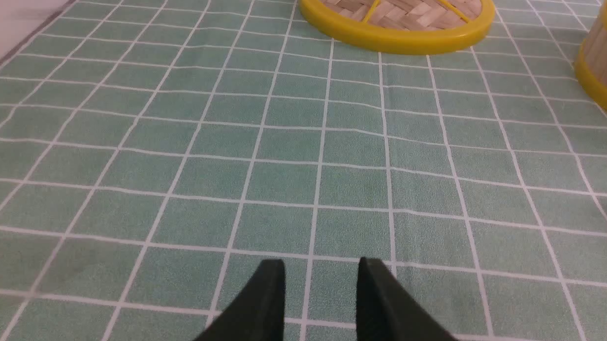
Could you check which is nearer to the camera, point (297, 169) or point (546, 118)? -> point (297, 169)
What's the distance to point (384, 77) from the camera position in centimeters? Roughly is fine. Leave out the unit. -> 42
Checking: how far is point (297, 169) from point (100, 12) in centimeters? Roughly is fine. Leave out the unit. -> 33
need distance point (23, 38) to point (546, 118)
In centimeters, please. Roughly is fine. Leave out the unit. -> 49
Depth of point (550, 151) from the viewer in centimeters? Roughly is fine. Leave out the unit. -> 35
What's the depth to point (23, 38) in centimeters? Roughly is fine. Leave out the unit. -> 44
